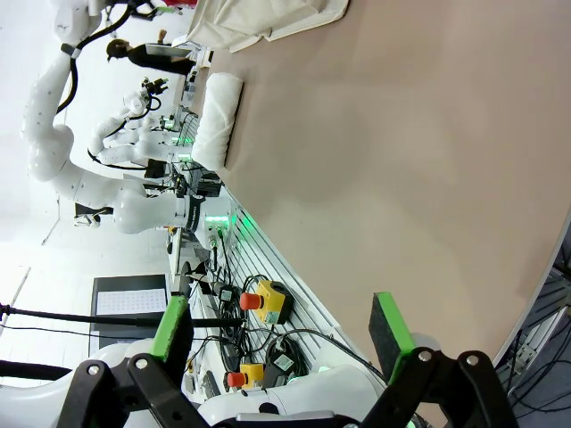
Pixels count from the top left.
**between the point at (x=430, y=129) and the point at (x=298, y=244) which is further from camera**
point at (x=298, y=244)

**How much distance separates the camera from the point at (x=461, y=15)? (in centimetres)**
19.4

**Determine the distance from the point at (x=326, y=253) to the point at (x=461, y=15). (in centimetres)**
26.8

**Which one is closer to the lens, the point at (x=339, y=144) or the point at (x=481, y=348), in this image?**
point at (x=481, y=348)

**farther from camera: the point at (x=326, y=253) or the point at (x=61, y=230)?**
point at (x=61, y=230)

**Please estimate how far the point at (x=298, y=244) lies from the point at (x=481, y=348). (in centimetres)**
25.9

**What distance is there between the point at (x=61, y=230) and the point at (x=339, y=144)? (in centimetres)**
527.1

